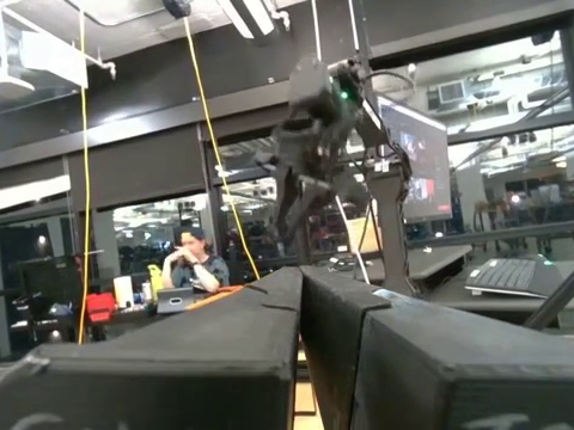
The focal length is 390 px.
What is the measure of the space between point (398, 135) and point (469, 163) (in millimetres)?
1891

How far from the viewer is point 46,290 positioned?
2.619 m

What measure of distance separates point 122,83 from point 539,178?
2.898 meters

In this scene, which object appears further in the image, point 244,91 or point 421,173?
point 244,91

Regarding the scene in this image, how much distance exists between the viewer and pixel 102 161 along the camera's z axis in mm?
2737

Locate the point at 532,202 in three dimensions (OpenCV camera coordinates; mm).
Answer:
(1568, -80, 2553)

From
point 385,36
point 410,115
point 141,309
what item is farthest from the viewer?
point 385,36

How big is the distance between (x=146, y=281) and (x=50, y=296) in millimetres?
1026

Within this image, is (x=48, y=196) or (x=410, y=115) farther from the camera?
(x=48, y=196)

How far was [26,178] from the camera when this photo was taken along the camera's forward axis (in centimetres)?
281.2

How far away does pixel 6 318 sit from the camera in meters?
2.816

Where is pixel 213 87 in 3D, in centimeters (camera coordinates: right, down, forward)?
(-50.2, -86.6, 261.1)

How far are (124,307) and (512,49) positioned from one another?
9.363ft

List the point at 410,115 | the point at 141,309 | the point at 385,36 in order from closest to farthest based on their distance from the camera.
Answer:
the point at 410,115 < the point at 141,309 < the point at 385,36

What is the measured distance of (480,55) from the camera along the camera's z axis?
2.662 meters

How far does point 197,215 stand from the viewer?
2.709 metres

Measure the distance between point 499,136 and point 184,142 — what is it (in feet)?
6.922

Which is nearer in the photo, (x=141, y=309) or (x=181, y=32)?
(x=141, y=309)

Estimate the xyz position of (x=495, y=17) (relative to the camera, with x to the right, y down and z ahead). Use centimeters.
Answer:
(123.6, -117.6, 236.4)

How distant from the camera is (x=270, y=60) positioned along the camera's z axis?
2.562 m

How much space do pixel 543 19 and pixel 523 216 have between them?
1.173m

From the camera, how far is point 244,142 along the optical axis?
277.4 cm

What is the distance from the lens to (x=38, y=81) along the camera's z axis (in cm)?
224.8
